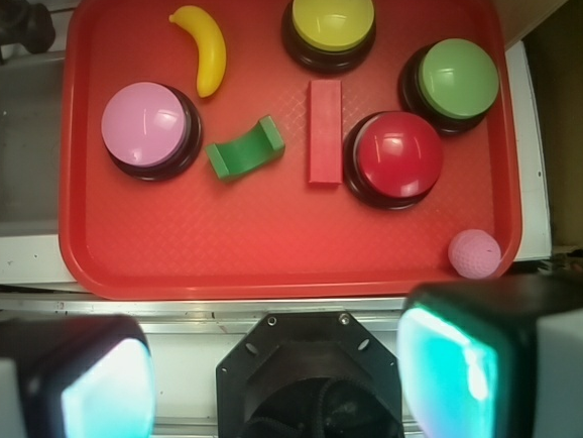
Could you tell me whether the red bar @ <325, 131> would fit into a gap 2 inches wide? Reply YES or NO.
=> YES
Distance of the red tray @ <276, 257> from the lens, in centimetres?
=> Depth: 29.2 centimetres.
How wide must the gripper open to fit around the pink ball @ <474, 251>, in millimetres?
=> 43 millimetres wide.
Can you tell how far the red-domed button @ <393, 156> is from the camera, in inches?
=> I'd estimate 10.6 inches.
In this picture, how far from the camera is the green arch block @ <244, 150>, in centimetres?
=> About 28.8 centimetres from the camera.
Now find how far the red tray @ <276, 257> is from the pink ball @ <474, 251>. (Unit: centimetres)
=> 16.8 centimetres or so.
